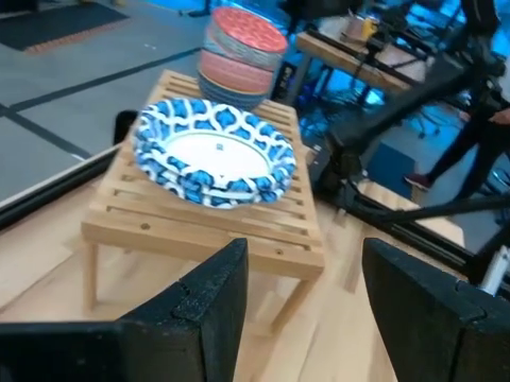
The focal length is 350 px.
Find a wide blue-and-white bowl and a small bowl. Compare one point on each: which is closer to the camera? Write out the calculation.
Wide blue-and-white bowl: pixel (214, 154), depth ≈ 45.1 cm
Small bowl: pixel (235, 74), depth ≈ 51.1 cm
Comparison: 45.1 < 51.1
Answer: wide blue-and-white bowl
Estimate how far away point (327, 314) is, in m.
0.56
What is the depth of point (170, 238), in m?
0.35
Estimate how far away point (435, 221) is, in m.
0.89
